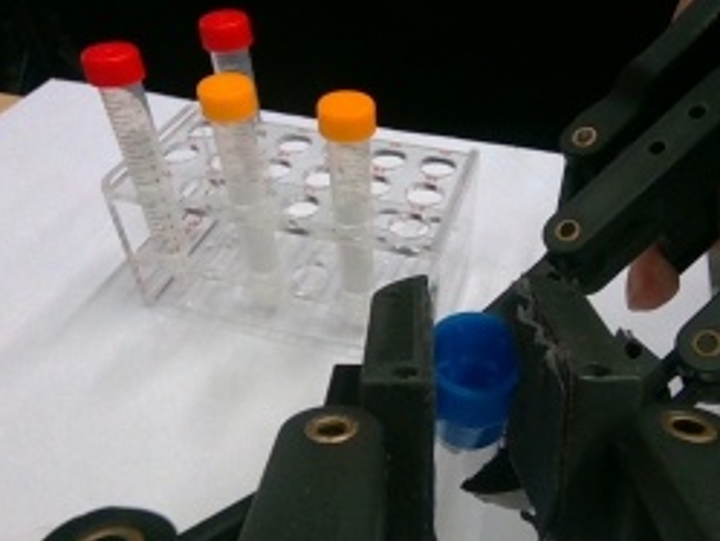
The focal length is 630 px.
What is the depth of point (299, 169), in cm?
29.0
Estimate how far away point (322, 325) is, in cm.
30.8
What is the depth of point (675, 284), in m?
0.156
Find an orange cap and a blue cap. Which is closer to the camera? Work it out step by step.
Orange cap: at (348, 105), depth ≈ 22.7 cm
Blue cap: at (475, 345), depth ≈ 9.5 cm
Comparison: 9.5 < 22.7
Closer to the camera: blue cap
